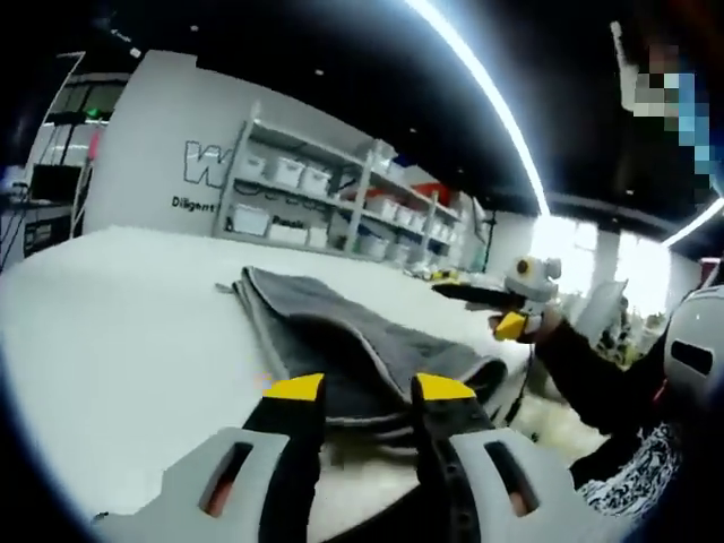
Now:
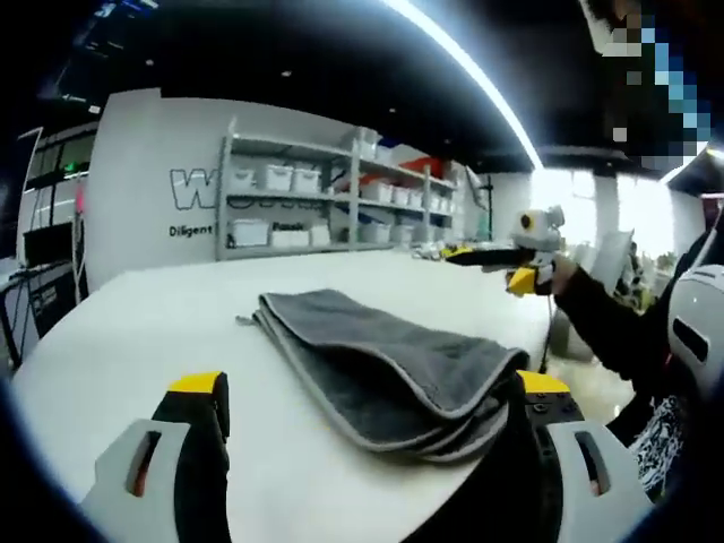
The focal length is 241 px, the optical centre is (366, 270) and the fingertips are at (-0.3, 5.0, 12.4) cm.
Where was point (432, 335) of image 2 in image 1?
[407, 333]
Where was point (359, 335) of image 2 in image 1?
[333, 317]
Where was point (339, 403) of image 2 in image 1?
[296, 370]
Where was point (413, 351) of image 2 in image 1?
[384, 335]
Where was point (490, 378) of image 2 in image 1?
[461, 377]
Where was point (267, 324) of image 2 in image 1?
[244, 294]
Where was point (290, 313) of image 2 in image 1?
[269, 288]
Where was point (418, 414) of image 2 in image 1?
[377, 398]
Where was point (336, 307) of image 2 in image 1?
[317, 292]
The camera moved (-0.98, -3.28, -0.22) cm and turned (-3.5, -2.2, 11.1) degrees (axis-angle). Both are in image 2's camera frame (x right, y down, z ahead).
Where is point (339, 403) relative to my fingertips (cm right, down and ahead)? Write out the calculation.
Same point in image 1: (296, 370)
Lens distortion: too large to triangulate
Depth ~ 16.9 cm
Right of the camera ~ -2.1 cm
Down from the camera ~ 10.5 cm
Offset = (right, down, depth) - fingertips = (-2.1, 10.5, 16.9) - (-0.3, 5.0, 12.4) = (-1.8, 5.5, 4.5) cm
If I closed now, would that point be between the fingertips? no
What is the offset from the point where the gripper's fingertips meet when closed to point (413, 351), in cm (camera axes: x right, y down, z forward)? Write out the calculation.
Same point in image 1: (384, 335)
Lens distortion: small
With the camera's turn undone = (384, 335) rotated by (3.5, 2.2, -11.1) degrees = (404, 314)
Shift in y = 314 - 351 = -37 px
Pixels from centre = 314 - 270 = 44 px
Depth = (focal length * move down - pixels from centre * move ahead) / shift = (241 * (-3.28) - 44 * (-0.22)) / (-37) = (-790.48 - (-9.68)) / (-37) = -780.8 / (-37) = 21.1 cm
Right of the camera ~ 4.3 cm
Down from the camera ~ 7.4 cm
Offset = (right, down, depth) - fingertips = (4.3, 7.4, 21.1) - (-0.3, 5.0, 12.4) = (4.6, 2.4, 8.7) cm
If I closed now, would that point be between the fingertips? no
